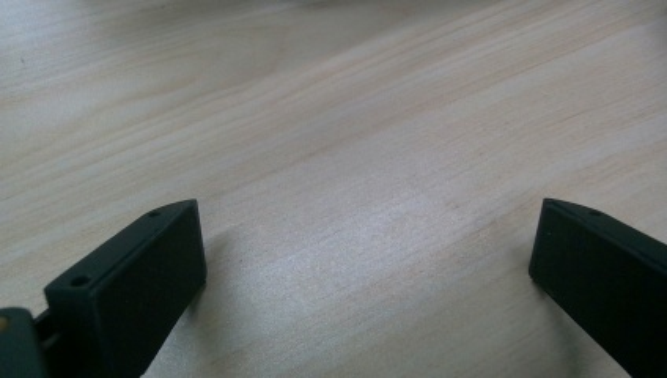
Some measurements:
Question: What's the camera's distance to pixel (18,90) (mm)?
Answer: About 125 millimeters

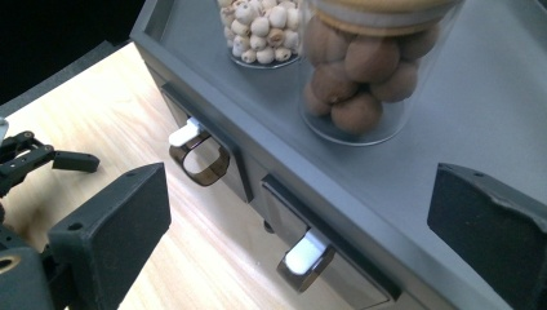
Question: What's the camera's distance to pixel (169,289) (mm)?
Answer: About 238 millimeters

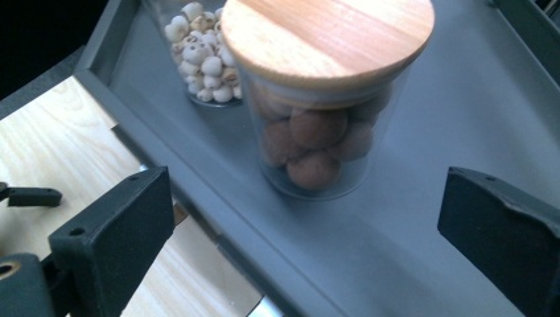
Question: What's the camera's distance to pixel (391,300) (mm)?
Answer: About 124 millimeters

